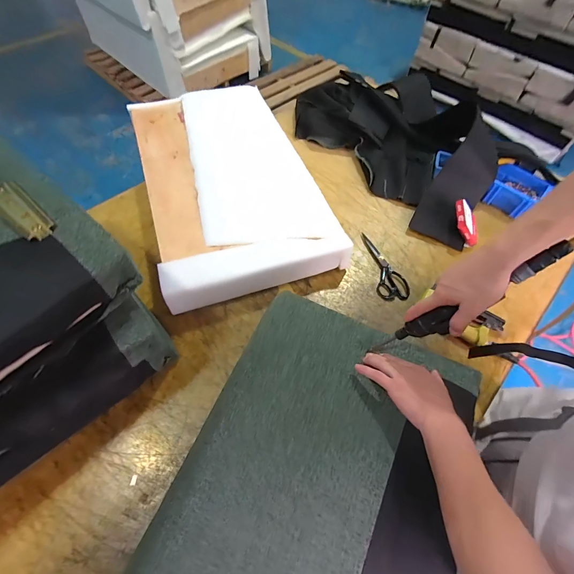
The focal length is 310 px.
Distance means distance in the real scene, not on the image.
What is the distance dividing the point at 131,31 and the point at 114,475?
2.597 metres

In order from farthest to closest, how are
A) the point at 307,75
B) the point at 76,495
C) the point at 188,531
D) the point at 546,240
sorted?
the point at 307,75
the point at 76,495
the point at 188,531
the point at 546,240

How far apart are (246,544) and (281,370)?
0.250m

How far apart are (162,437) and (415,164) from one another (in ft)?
3.486

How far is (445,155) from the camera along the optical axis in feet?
3.379

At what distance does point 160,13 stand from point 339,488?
258.0 centimetres

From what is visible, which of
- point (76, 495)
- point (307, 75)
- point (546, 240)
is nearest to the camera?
point (546, 240)

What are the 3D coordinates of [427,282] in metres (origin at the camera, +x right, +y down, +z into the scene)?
(0.368, -0.011, 0.816)

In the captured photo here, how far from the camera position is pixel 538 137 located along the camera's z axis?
2072mm

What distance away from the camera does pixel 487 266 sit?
0.409 metres

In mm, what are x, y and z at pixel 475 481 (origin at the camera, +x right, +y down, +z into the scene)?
(228, 236, 376)

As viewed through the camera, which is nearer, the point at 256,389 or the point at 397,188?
the point at 256,389

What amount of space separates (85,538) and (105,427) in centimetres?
17.3

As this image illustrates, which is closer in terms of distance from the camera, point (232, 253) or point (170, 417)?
point (170, 417)

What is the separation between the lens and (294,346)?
0.591 m

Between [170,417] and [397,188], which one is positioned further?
[397,188]

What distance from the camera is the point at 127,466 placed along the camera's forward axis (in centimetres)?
57.7

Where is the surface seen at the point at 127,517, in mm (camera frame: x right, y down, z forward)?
(-276, 399, 537)

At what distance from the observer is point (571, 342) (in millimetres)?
1505

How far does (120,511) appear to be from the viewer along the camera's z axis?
54.1cm

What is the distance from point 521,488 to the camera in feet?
1.272

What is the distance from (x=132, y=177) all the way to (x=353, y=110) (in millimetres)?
1624

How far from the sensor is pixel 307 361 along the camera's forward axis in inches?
22.74
